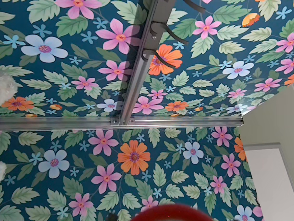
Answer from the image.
The estimated depth of the spot at pixel 190,118 from the camera is 36.4 inches.
Along the camera's viewing axis, the spot at pixel 102,154 is 33.5 inches out.
Comparing the spot at pixel 256,84 and the spot at pixel 230,63, the smaller distance from the camera belongs to the spot at pixel 230,63.
The spot at pixel 187,149 and the spot at pixel 60,2 sit about 26.5 inches from each other.
The z-distance from the camera to the spot at pixel 187,149 is 35.8 inches.
The spot at pixel 60,2 appears at a camera distance of 16.2 inches.
From the spot at pixel 160,103 to the spot at pixel 190,118 it is 7.7 inches.
